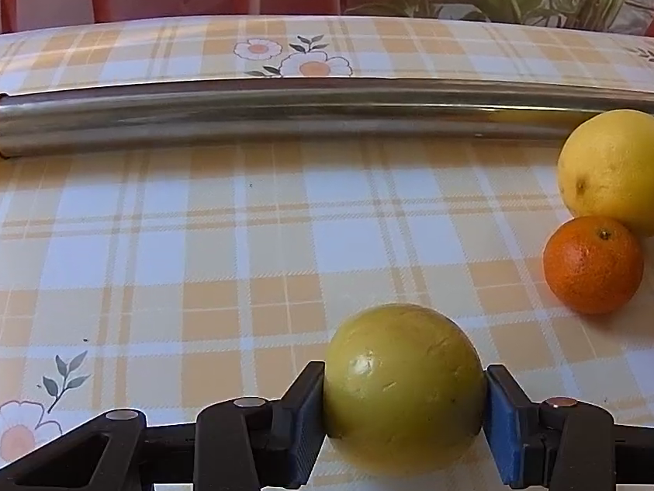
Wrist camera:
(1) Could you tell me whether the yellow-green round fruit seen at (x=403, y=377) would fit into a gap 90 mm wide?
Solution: Yes
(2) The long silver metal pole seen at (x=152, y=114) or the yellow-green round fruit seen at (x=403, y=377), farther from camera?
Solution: long silver metal pole
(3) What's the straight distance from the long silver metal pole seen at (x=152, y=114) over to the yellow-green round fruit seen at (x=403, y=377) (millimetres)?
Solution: 171
